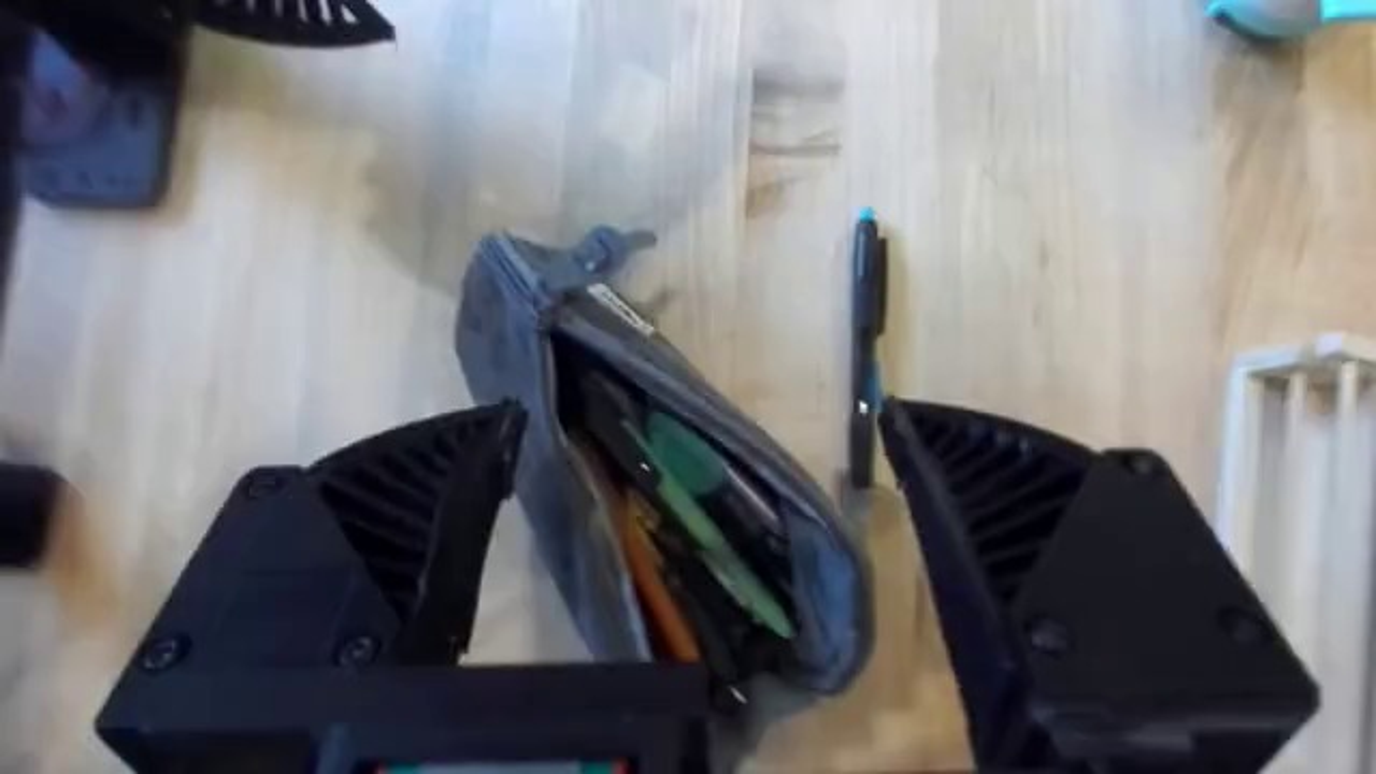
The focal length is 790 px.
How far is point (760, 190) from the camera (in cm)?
38.9
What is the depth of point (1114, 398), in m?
0.370
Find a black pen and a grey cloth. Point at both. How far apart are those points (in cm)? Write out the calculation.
Black pen: pixel (867, 248), depth ≈ 37.6 cm
Grey cloth: pixel (538, 293), depth ≈ 28.5 cm
Difference in the image plane ≈ 14.2 cm
Depth difference = 37.6 − 28.5 = 9.1 cm
Straight-line distance = √(difference in the image plane² + depth difference²) = √(14.2² + 9.1²) = 16.9 cm
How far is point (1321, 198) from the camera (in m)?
0.387
